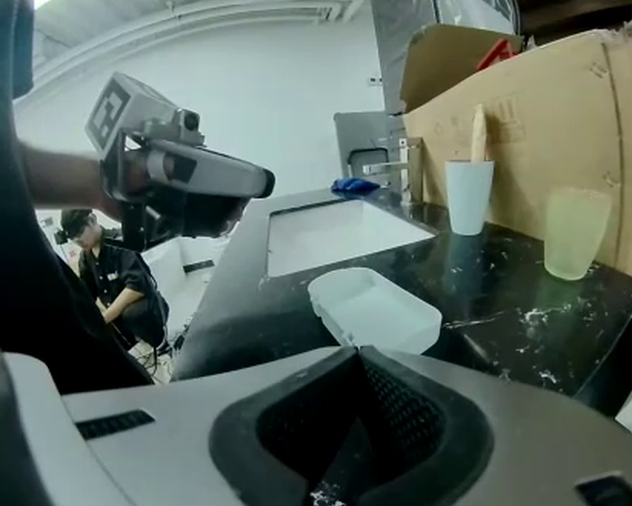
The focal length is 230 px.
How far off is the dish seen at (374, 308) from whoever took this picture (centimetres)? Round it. 23 centimetres.
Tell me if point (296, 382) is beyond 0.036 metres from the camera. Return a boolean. True
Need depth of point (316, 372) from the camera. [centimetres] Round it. 9 centimetres.
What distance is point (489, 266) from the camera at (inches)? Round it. 10 inches.
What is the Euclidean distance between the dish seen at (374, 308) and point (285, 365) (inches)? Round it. 6 inches.
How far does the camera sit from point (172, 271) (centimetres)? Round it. 226 centimetres.
